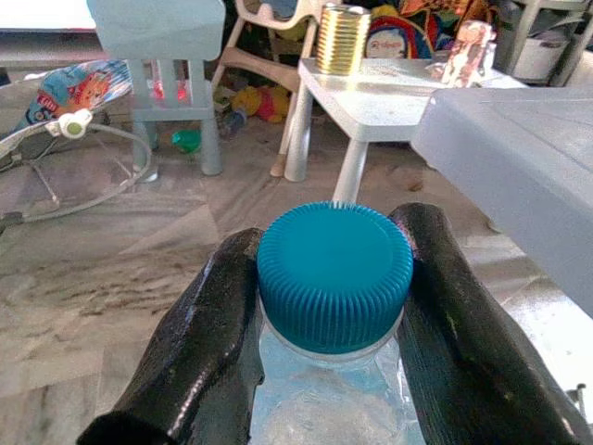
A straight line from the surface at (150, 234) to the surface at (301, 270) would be 119.1 centimetres long.
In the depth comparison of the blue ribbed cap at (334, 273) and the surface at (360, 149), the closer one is the blue ribbed cap at (334, 273).
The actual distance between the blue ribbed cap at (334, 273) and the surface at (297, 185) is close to 136.5 centimetres.
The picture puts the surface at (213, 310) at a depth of 6.3 centimetres.
